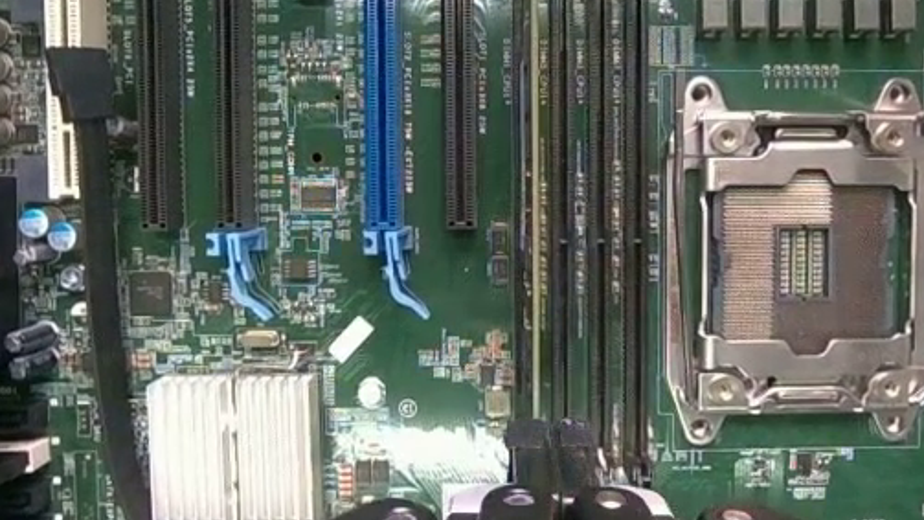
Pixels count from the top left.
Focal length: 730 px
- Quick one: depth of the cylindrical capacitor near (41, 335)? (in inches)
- approx. 7.8 inches
